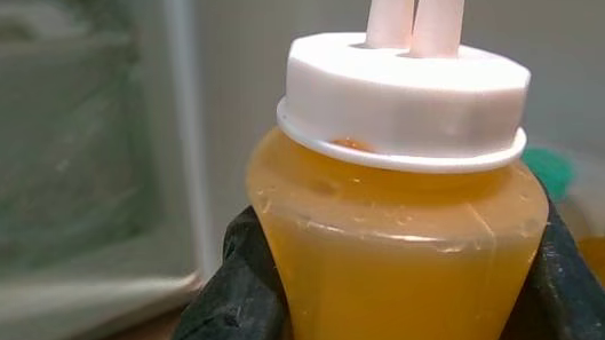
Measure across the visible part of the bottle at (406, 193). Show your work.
Real span ≈ 4.2 cm
Edge pixels: (259, 215), (533, 176)
Span in pixels = √((533 - 259)² + (215 - 176)²) = 277 px
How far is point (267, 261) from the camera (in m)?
0.063
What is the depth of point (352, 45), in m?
0.066
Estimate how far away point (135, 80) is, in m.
0.375
